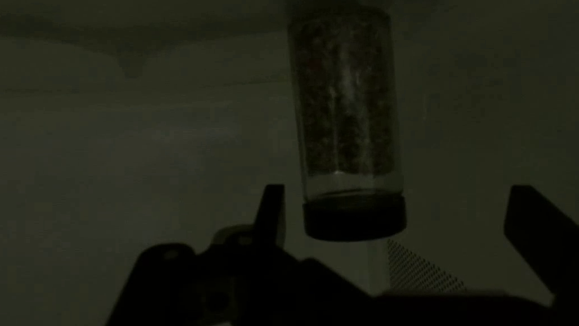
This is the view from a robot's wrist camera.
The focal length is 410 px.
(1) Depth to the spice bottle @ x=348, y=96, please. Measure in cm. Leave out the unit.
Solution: 15.4
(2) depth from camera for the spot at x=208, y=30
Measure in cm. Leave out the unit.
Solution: 18.5
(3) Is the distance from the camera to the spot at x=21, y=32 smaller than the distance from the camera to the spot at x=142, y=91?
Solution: yes
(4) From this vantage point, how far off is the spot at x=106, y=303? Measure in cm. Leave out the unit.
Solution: 37.5
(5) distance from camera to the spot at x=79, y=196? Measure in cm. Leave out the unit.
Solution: 36.7
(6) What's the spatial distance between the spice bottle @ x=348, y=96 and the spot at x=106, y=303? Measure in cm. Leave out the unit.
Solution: 32.2
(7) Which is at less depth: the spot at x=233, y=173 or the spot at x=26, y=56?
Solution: spot at x=26, y=56
